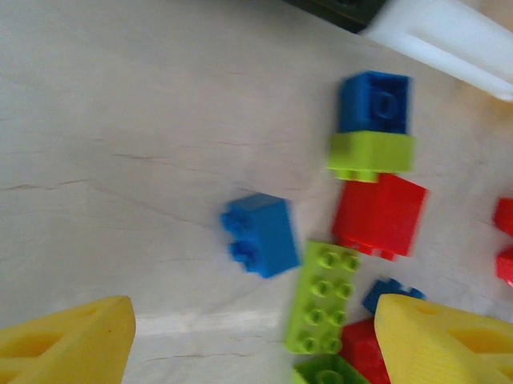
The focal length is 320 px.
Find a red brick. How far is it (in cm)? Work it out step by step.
Location: (378, 214)
Edge pixels: (368, 254), (389, 174)
Span in pixels = √((389 - 368)² + (254 - 174)²) = 83 px
True span ≈ 4.3 cm
Depth = focal length × true span / span in pixels = 320 × 4.3 / 83 = 16.6 cm
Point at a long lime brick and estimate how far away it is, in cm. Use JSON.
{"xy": [325, 298], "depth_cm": 17.4}
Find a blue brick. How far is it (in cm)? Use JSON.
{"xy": [260, 234], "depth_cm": 13.2}
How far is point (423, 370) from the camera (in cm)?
6.9
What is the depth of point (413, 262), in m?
0.215
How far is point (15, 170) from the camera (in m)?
0.123
